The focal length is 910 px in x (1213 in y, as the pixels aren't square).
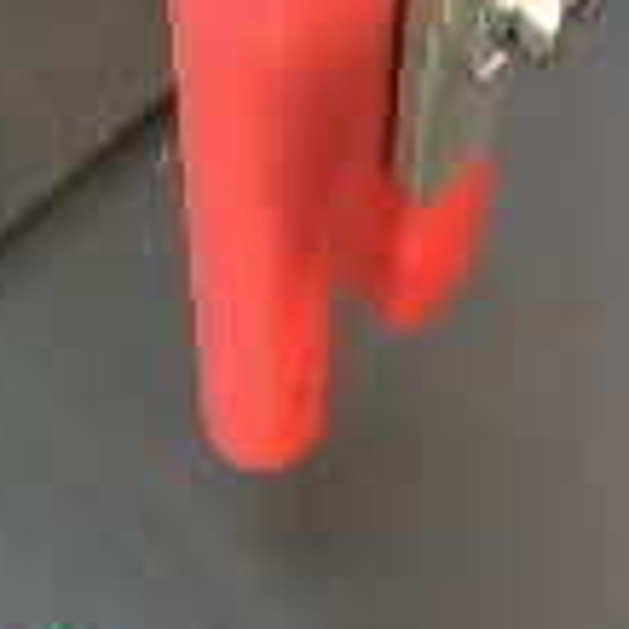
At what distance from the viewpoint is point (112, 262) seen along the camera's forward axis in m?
0.269

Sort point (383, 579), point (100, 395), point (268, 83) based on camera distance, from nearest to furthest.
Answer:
point (268, 83) → point (383, 579) → point (100, 395)

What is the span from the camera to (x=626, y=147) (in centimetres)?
28.4

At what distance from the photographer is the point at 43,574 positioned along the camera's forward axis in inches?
8.97

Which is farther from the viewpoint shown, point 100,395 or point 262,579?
point 100,395

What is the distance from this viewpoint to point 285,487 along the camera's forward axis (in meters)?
0.237

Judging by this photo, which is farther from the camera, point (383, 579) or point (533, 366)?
point (533, 366)

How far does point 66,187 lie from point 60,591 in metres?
0.094

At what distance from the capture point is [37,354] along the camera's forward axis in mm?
255

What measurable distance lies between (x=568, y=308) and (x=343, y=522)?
81 millimetres

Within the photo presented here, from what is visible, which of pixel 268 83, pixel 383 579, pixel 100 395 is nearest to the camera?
pixel 268 83

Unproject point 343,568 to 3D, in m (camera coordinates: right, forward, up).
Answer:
(0.007, 0.227, -0.047)

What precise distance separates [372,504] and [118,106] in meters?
0.122

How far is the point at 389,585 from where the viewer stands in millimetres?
225

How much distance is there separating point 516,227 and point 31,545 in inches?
5.99

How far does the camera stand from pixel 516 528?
0.756ft

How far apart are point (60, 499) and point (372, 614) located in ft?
0.274

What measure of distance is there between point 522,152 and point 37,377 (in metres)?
0.155

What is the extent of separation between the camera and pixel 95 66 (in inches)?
10.77

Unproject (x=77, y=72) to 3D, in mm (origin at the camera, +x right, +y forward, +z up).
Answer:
(-72, 271, 55)

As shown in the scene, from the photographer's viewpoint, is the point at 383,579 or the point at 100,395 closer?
the point at 383,579

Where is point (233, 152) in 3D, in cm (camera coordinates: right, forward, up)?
(-1.1, 12.7, 1.7)

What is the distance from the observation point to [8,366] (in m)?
0.254
